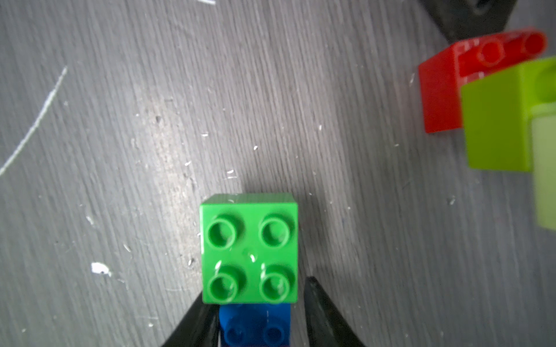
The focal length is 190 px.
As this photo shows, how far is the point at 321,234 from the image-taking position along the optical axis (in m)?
0.101

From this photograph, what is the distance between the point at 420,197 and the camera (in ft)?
0.325

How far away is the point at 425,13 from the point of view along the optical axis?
0.092m

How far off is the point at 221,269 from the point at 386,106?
100 millimetres

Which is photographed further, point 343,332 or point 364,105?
point 364,105

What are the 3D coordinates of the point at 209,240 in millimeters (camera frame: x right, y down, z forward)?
(-19, 20, 63)

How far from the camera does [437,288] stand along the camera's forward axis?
10.3cm

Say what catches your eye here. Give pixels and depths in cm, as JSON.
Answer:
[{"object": "blue brick", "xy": [255, 324], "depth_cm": 7.6}, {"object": "green brick", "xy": [249, 246], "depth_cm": 6.6}]

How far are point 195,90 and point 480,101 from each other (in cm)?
11.7

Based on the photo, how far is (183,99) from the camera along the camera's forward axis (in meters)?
0.097

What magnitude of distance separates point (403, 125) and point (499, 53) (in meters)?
0.037

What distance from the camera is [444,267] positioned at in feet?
0.334

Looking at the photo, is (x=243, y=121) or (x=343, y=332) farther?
(x=243, y=121)

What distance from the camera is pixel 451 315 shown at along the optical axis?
104mm

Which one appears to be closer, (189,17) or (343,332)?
(343,332)

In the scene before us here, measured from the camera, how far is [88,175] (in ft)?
0.329

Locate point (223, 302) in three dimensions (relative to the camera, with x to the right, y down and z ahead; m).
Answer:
(-0.015, 0.039, 0.063)

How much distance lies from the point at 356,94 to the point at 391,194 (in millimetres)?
50
